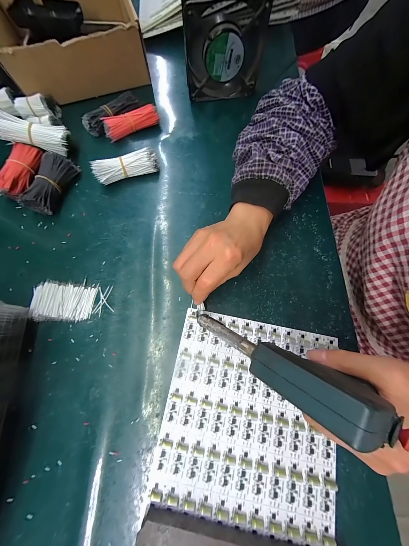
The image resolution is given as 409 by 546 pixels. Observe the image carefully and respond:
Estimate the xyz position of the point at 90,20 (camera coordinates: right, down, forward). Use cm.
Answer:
(-21.0, -46.3, 36.6)

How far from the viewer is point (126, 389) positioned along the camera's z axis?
0.793ft

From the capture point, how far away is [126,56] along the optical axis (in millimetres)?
335

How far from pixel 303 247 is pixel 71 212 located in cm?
35.9

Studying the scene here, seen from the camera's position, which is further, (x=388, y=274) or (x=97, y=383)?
(x=97, y=383)

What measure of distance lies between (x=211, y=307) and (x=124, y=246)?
157 mm

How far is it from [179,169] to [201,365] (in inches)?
11.88

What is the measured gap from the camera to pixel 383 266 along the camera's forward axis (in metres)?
0.215

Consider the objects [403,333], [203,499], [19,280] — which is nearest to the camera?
[203,499]

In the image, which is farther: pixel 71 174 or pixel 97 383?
pixel 71 174

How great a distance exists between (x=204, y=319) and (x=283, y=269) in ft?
0.457

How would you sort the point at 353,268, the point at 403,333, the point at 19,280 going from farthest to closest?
the point at 353,268 > the point at 19,280 > the point at 403,333

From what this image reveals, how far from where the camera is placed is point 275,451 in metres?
0.224

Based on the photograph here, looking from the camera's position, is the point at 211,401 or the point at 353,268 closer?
the point at 211,401

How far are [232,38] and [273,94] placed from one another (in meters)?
0.109

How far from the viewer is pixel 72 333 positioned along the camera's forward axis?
26.0cm

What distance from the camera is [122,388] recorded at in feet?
0.793

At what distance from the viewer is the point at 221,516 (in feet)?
0.670

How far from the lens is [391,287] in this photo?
0.220m

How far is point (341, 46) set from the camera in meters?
0.236

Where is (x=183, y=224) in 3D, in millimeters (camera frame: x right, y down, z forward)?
(-33, -74, 306)

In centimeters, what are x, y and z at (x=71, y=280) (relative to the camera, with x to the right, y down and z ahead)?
(-18.4, 1.0, 27.7)

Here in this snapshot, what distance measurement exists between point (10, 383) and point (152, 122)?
0.430 metres
